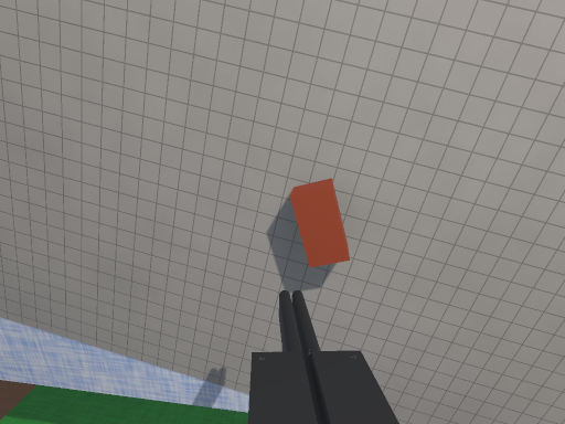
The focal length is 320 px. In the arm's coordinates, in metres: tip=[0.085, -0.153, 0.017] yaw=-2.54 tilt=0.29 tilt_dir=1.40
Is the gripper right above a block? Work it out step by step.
Block: pixel (320, 223)
Spot straight below the gripper: (303, 241)
Error right in the image ~ 0.011 m
Error up in the image ~ 0.021 m
Image right, in the arm's axes = (cos(yaw), sin(yaw)) = (cos(-2.54), sin(-2.54)) = (-0.824, -0.566)
Image up, in the arm's axes = (-sin(yaw), cos(yaw)) = (0.566, -0.824)
Move = error right * image right + error up * image up = 0.011 * (-0.824, -0.566) + 0.021 * (0.566, -0.824) = (0.003, -0.024) m
Goal = tip + move = (0.085, -0.153) + (0.003, -0.024) = (0.088, -0.177) m
Distance to move = sqrt(0.003**2 + (-0.024)**2) = 0.024 m
Lined up (within 0.02 m)? 0.024 >= 0.02, so no
